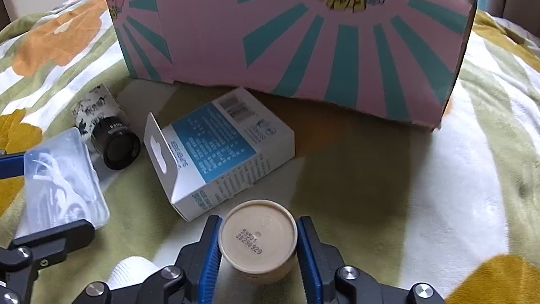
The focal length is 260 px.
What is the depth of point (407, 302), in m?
0.06
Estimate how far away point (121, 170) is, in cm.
18.5
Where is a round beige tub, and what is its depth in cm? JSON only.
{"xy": [257, 238], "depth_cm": 10.5}
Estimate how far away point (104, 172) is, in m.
0.18
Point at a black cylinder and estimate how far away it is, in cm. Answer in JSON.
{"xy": [118, 146], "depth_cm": 17.9}
